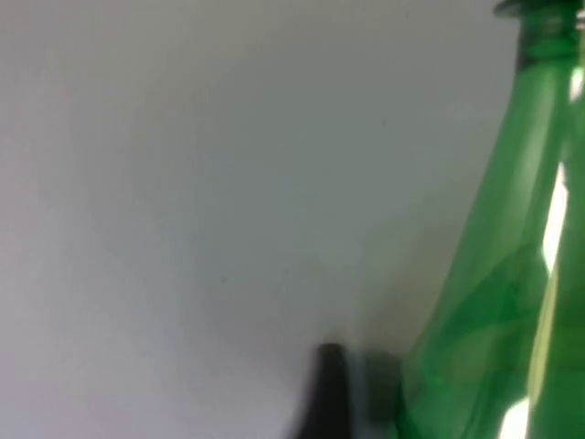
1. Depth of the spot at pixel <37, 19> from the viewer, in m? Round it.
I'd say 0.11 m.
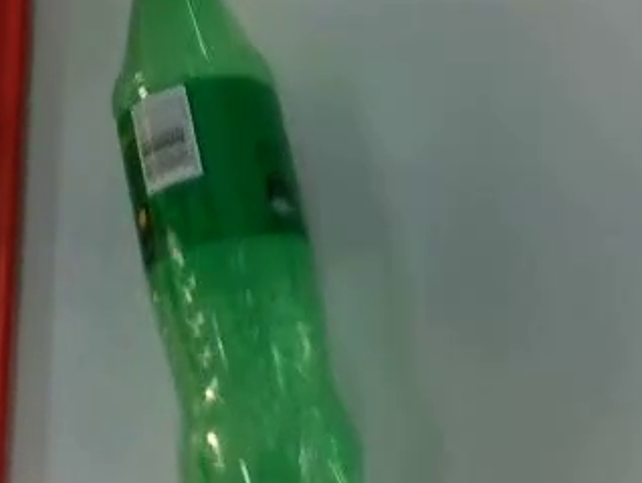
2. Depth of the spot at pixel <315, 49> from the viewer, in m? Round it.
I'd say 0.51 m.
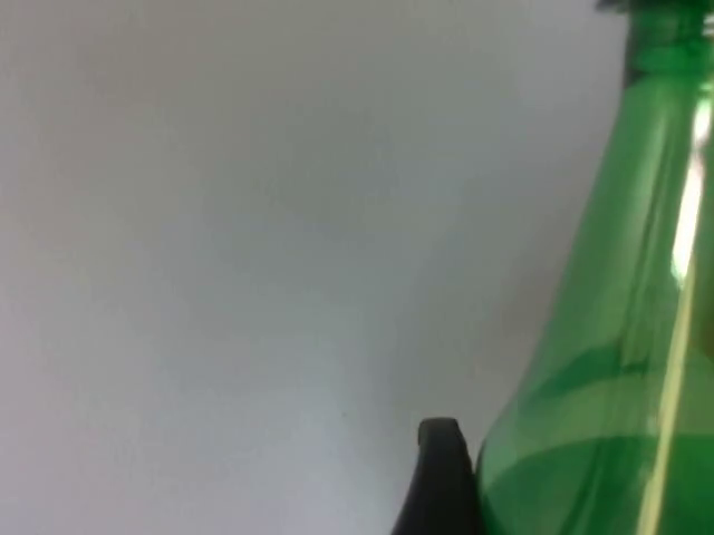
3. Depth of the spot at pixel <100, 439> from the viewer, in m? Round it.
I'd say 0.16 m.
